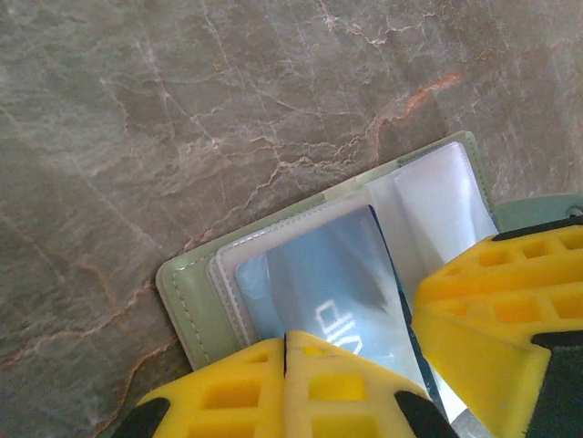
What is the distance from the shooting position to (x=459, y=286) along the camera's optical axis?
0.12 meters

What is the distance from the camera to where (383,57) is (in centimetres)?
14.9

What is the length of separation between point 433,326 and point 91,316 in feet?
0.30

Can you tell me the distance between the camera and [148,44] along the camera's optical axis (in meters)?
0.09

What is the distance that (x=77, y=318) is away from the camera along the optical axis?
0.08m

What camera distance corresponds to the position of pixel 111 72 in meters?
0.09

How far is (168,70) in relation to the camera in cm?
9.4

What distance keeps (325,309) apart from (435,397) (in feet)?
0.22

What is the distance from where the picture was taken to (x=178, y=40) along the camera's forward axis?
0.317ft

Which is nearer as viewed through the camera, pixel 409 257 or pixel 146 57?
pixel 146 57

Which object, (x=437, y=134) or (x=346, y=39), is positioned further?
(x=437, y=134)

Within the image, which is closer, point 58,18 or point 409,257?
point 58,18

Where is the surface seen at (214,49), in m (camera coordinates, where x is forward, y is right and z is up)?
(0.103, -0.021, 0.049)

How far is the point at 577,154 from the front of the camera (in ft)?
0.94

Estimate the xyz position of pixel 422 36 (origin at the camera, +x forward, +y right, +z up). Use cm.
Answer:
(16.8, 6.4, 8.7)

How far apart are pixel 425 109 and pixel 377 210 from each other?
0.06 meters

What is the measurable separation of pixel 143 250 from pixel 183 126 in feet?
0.11
